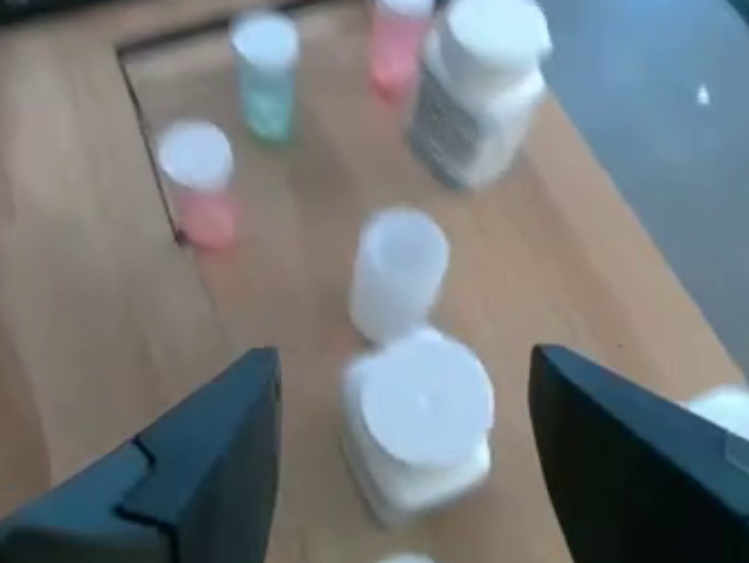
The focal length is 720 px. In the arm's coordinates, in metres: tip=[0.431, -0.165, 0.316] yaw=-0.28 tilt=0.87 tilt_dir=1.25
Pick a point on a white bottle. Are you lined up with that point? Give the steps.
White bottle: at (479, 96)
Spot straight below the gripper: (353, 536)
Offset right in the image ≈ 0.046 m
Offset up in the image ≈ 0.155 m
Image right, in the arm's axes = (cos(yaw), sin(yaw)) = (cos(-0.28), sin(-0.28)) = (0.961, -0.276)
Image up, in the arm's axes = (-sin(yaw), cos(yaw)) = (0.276, 0.961)
Move = offset right × image right + offset up × image up = 0.046 × (0.961, -0.276) + 0.155 × (0.276, 0.961) = (0.087, 0.136) m
Goal = tip + move = (0.431, -0.165) + (0.087, 0.136) = (0.518, -0.029) m
Length of the move = √(0.087² + 0.136²) = 0.161 m
Lined up (within 0.02 m)? 0.161 ≥ 0.02, so no
